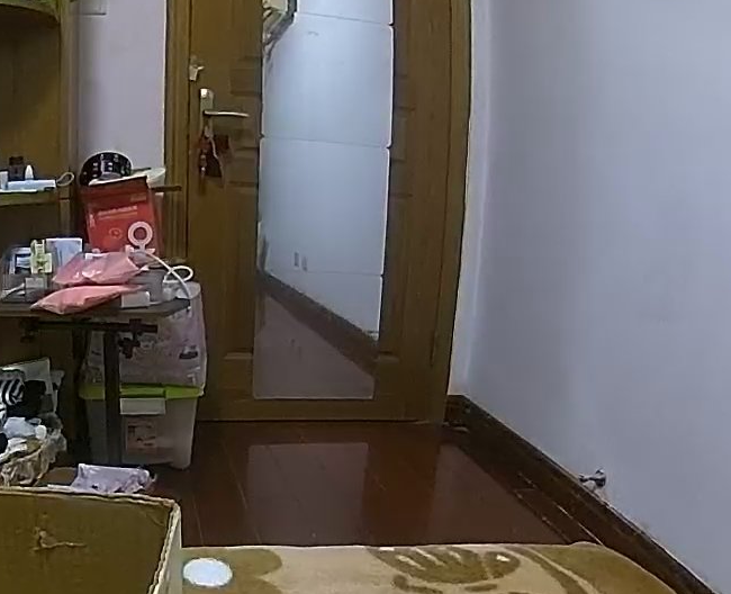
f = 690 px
The additional distance from the camera to the surface at [511, 173], beyond the surface at [149, 520], is 1.74 m.
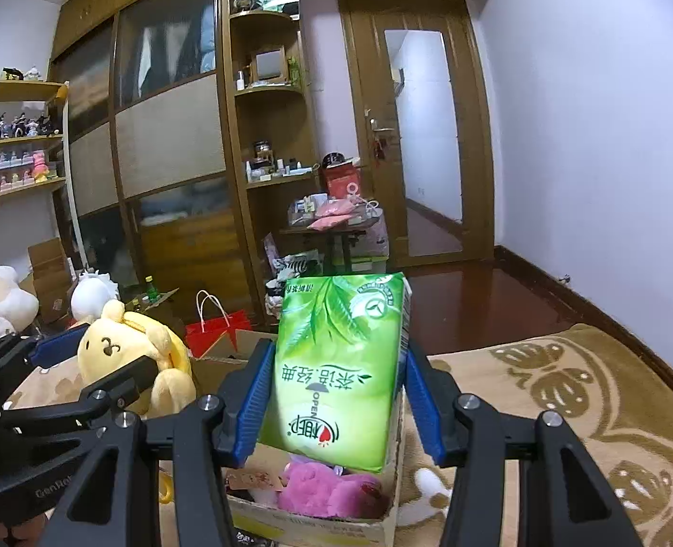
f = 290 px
The additional distance from the camera to the surface at [216, 254], beyond the surface at [314, 360], is 1.30 m.
